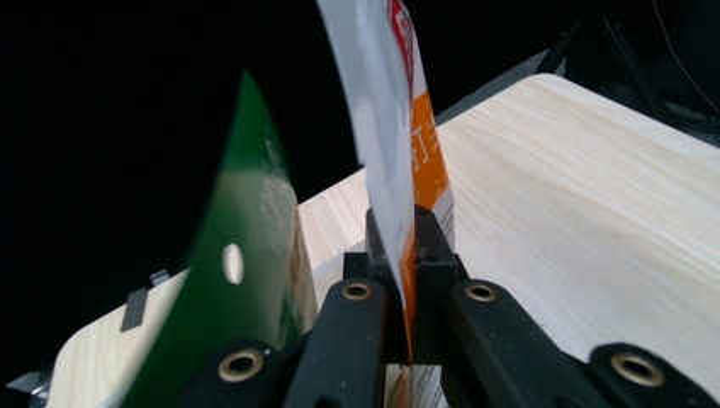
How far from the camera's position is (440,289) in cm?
7.7

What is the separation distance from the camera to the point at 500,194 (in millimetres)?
329

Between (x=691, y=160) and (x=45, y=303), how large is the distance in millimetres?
1142

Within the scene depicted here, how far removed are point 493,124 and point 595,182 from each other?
0.119 meters

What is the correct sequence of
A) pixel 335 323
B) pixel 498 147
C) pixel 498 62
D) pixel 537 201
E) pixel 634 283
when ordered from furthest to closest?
pixel 498 62 → pixel 498 147 → pixel 537 201 → pixel 634 283 → pixel 335 323

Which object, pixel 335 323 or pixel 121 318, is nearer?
pixel 335 323

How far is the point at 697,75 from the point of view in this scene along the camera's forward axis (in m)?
1.012

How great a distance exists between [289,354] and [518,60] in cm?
118.0

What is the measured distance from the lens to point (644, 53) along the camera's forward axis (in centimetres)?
107.4

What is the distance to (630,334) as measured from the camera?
0.751ft

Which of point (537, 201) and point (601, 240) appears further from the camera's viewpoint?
point (537, 201)

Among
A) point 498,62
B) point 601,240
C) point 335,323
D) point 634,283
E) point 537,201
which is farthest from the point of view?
point 498,62

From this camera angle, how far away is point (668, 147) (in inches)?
12.08

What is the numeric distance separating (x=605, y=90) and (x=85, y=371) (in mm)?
1436

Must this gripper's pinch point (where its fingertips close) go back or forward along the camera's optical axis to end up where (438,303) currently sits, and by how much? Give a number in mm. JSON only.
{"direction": "back", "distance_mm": 36}

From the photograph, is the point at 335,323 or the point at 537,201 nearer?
the point at 335,323

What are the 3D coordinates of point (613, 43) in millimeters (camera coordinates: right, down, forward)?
(734, -463, 1057)

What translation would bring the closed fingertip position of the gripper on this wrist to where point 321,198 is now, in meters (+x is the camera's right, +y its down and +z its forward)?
(-0.049, -0.013, 0.284)

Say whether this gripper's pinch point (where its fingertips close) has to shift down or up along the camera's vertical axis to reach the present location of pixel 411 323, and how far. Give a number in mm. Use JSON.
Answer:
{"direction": "down", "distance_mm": 19}

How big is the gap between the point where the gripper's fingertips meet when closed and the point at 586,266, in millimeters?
220

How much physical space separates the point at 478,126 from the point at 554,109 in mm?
76

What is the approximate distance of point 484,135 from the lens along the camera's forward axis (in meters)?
0.382

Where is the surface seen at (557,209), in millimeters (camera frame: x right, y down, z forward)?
(162, 5, 301)

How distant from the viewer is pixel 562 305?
25.3cm

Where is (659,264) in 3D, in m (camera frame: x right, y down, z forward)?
(0.205, 0.041, 0.249)

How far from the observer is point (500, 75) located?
41.35 inches

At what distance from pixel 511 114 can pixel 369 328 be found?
382 mm
